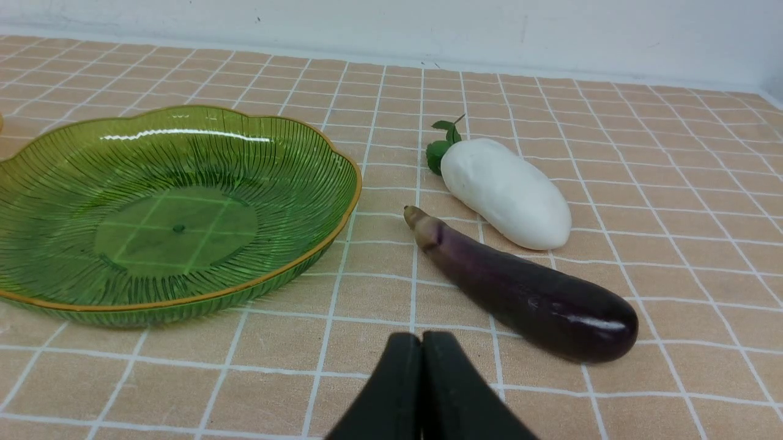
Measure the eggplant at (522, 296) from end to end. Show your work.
Real size ~ 13.6 cm
Edges: (427, 256), (634, 344)
Size in the image = sqrt((634 - 427)**2 + (344 - 256)**2) = 225 px
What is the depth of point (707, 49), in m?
0.724
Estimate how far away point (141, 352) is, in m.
0.302
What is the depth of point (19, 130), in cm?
51.8
